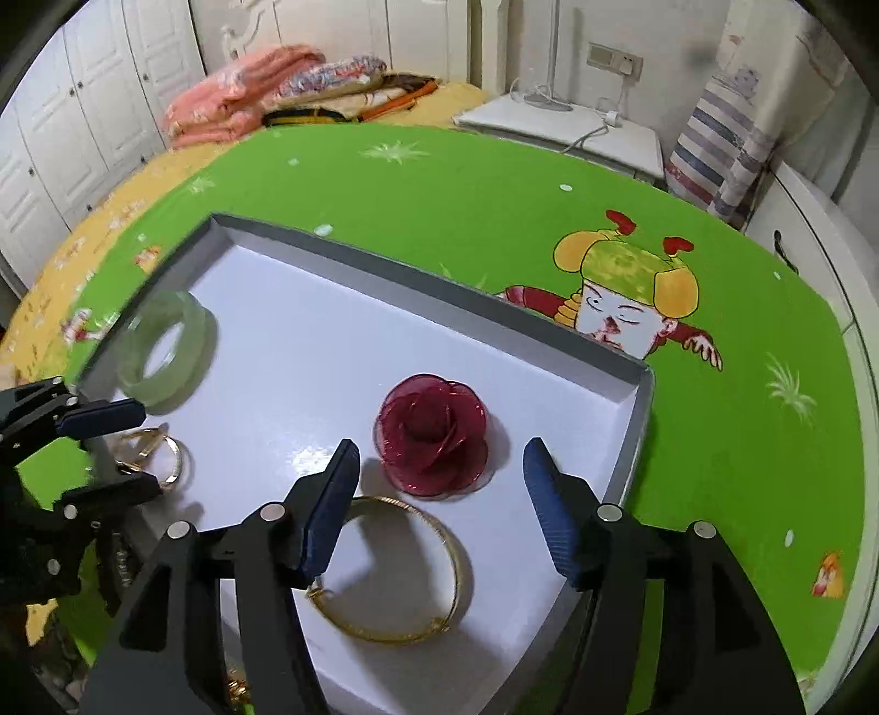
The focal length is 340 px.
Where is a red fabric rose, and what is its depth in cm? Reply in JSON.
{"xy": [434, 435], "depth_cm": 11.6}
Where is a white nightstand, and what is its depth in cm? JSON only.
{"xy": [566, 127], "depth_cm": 67.0}
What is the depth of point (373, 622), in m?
0.10
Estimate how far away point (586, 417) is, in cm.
13.5
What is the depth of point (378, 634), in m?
0.09
